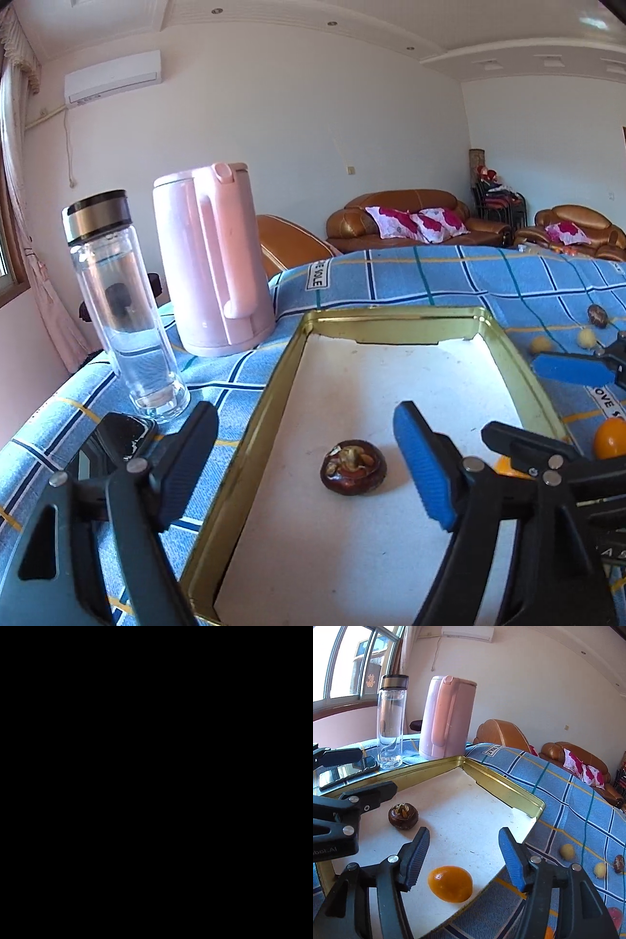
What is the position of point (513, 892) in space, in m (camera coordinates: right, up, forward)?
(0.052, -0.124, 0.128)

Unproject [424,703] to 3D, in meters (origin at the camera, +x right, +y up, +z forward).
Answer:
(-0.727, 1.315, 2.105)

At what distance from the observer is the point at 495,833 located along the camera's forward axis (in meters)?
0.201

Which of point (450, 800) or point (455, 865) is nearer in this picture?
point (455, 865)

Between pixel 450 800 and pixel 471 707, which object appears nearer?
pixel 450 800

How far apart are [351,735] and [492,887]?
1.599 metres

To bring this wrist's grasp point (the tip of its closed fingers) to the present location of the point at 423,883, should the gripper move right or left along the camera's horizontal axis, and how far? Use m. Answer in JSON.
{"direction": "left", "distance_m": 0.041}

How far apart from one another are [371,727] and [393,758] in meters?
1.487

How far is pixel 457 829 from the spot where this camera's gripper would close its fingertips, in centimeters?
7.2

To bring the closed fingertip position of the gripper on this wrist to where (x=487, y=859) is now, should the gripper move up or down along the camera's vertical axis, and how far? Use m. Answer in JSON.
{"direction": "down", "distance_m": 0.048}

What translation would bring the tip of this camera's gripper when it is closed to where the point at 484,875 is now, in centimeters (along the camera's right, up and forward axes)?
(2.2, -5.8, 1.4)

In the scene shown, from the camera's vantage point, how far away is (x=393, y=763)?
0.314m

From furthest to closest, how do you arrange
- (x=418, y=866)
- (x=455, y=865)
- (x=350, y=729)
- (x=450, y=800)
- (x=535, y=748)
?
1. (x=535, y=748)
2. (x=350, y=729)
3. (x=450, y=800)
4. (x=455, y=865)
5. (x=418, y=866)

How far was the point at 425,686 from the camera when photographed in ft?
6.409

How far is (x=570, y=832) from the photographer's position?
226 mm

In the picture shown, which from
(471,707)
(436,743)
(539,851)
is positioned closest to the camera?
(539,851)

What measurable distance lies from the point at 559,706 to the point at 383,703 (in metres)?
2.849

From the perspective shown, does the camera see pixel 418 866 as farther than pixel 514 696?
No

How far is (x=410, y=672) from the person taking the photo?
5.890 feet

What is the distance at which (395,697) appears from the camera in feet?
0.798

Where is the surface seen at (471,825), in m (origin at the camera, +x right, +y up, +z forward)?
(0.003, -0.062, 0.206)

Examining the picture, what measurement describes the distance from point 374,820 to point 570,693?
3162 mm

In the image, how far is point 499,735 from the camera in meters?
1.257

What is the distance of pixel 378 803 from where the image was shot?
101 millimetres

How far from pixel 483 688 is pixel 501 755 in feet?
7.074

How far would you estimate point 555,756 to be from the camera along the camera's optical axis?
2110 mm

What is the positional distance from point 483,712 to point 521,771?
2.172 m
